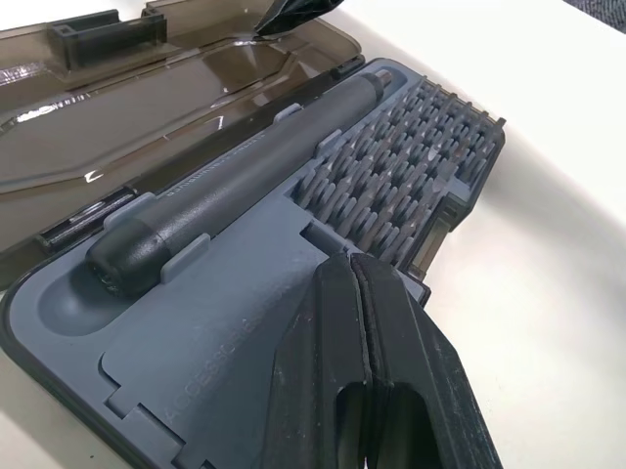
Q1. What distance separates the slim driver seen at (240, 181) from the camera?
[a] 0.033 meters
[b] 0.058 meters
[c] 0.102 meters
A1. c

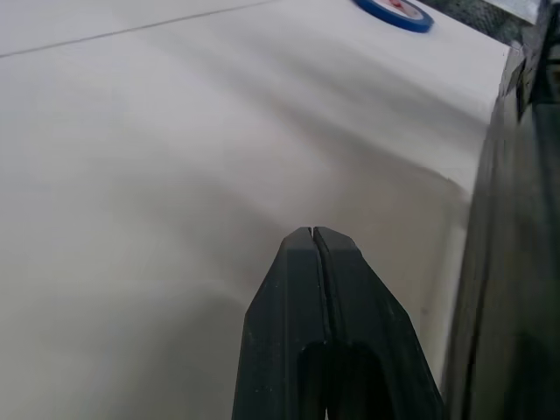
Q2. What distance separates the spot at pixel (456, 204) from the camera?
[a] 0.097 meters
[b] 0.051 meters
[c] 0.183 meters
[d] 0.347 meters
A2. c

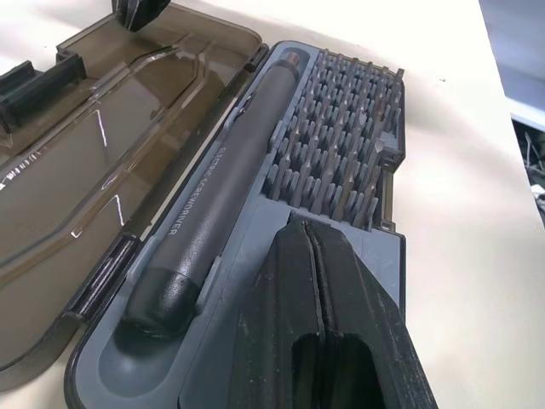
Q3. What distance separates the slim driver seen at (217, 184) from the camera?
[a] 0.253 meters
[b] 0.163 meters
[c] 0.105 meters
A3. c

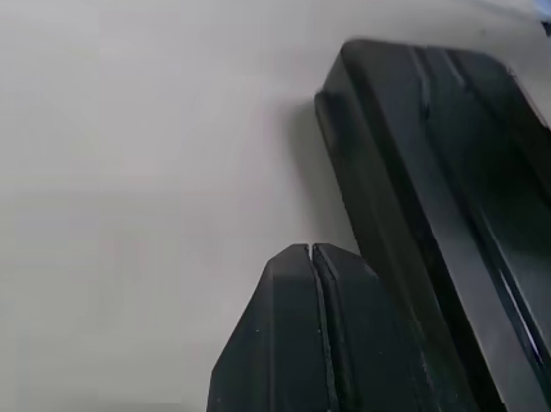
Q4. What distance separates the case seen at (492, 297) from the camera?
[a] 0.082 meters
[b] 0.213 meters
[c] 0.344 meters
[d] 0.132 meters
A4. d

